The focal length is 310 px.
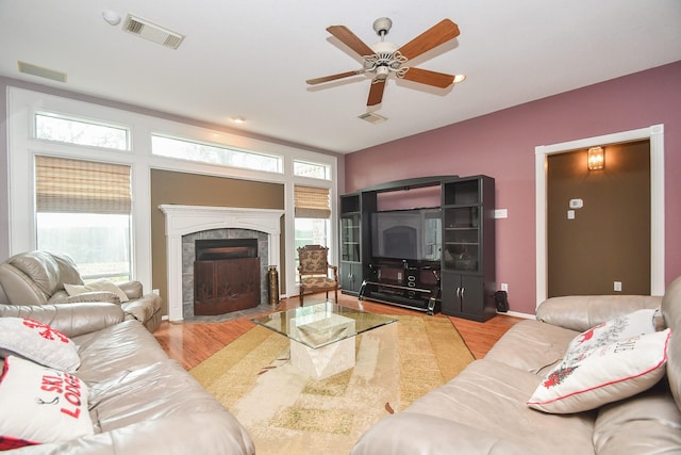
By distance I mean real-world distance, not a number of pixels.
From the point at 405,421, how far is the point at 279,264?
4459 millimetres

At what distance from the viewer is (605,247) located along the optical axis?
13.6ft

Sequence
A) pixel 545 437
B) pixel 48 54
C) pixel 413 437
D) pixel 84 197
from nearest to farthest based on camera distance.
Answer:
pixel 413 437 → pixel 545 437 → pixel 48 54 → pixel 84 197

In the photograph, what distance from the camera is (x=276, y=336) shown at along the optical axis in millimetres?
3381

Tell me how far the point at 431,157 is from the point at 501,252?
5.95 feet

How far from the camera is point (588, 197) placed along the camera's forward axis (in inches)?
167

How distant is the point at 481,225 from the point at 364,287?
216cm

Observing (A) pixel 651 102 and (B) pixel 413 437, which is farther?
(A) pixel 651 102

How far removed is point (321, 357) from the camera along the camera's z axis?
2539mm

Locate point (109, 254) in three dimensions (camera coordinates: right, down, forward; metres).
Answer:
(-2.85, 0.33, 3.76)

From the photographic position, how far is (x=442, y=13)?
2293mm

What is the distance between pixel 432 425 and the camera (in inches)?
35.5

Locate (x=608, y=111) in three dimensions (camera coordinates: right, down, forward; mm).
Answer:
(2937, -1273, 3350)

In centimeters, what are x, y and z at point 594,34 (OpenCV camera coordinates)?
(212, -161, 255)

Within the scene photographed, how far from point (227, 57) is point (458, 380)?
123 inches

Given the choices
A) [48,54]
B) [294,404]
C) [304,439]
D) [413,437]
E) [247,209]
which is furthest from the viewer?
[247,209]

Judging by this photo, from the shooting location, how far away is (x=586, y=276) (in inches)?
169

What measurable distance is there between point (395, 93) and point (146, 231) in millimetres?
3551

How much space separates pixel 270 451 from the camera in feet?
5.37

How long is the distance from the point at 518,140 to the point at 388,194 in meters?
2.21

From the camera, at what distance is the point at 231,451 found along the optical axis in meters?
0.87

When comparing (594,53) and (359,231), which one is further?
(359,231)

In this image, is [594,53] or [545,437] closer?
[545,437]
